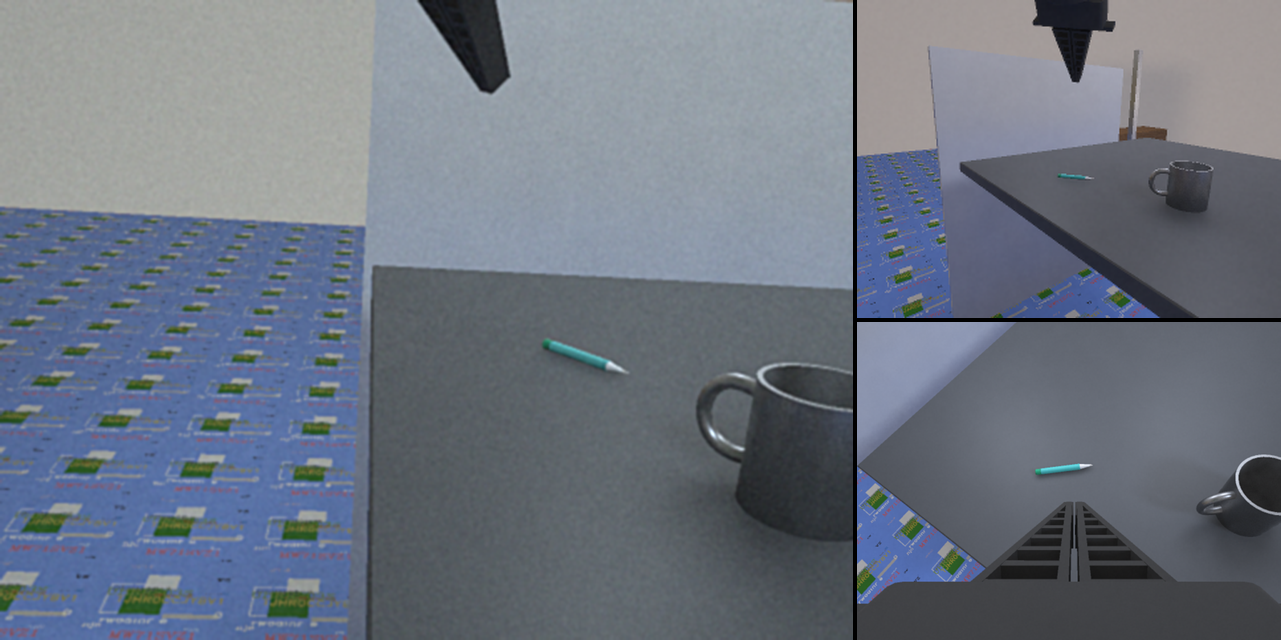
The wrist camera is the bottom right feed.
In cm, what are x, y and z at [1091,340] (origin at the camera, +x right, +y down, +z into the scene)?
(4.5, -28.5, 57.8)

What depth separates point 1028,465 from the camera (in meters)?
0.455

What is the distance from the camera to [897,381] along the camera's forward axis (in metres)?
0.686

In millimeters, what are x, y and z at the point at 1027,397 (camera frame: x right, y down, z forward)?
(-76, -153, 525)

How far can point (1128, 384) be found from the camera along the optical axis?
509 millimetres

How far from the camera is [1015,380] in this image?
550mm

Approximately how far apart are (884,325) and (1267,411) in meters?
0.752

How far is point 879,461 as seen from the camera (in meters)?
0.497

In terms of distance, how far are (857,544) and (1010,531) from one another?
4.177 ft

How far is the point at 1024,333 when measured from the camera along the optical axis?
614 millimetres

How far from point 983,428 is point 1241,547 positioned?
17.01 inches

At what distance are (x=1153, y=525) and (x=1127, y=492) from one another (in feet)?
0.195

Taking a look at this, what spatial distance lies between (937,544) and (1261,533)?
1236 millimetres

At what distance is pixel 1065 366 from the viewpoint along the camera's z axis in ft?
1.809

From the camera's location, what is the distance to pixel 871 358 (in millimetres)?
617

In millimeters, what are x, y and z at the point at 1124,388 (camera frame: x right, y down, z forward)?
(99, -164, 506)

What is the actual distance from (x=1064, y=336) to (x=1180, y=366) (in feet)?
0.804

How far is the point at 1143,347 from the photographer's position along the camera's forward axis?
1.804 feet
